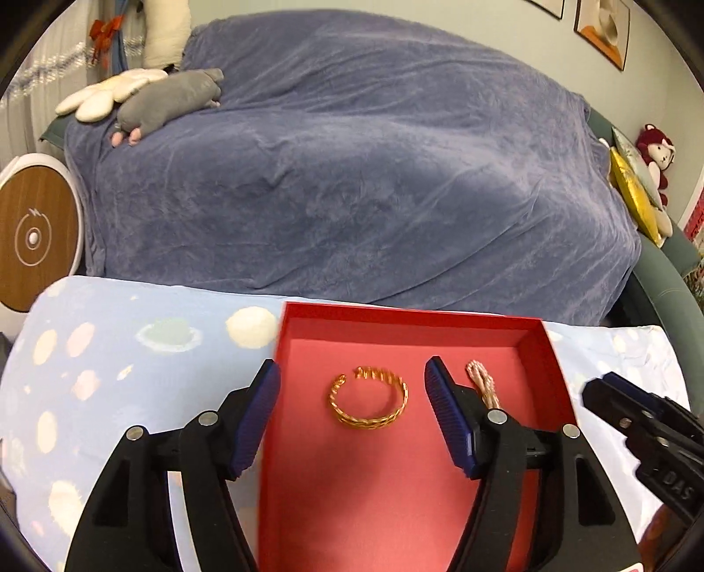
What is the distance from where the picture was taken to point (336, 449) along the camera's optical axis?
177 mm

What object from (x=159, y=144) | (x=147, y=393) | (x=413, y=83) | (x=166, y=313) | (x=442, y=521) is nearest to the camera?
(x=442, y=521)

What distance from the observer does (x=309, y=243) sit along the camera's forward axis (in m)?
0.699

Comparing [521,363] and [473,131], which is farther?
[473,131]

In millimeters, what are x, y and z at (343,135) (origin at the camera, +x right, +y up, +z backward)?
(-25, 408, -608)

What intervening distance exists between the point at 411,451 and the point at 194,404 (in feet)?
0.571

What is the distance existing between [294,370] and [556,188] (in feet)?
3.071

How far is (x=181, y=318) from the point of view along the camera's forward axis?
228 millimetres

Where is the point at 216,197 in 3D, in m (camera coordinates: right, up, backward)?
(-0.357, 0.258, -0.614)

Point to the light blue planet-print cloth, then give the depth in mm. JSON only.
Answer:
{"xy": [132, 352], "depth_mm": 193}

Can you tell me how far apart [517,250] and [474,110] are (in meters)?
0.567

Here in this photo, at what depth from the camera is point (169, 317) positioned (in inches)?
8.90

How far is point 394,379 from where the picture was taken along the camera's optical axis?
0.220 m

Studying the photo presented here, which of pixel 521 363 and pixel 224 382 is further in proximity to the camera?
pixel 521 363

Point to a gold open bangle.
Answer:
(367, 398)

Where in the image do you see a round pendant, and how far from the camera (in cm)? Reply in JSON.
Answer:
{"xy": [483, 382], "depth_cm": 21.7}

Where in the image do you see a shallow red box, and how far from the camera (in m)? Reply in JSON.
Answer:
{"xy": [409, 319], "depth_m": 0.219}

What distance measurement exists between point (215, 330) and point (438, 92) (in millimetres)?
1023

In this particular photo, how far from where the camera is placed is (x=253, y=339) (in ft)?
0.747

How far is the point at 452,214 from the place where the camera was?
0.628 meters

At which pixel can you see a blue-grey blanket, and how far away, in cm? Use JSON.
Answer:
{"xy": [352, 176], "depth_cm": 59.5}

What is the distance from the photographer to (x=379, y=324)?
0.734 ft
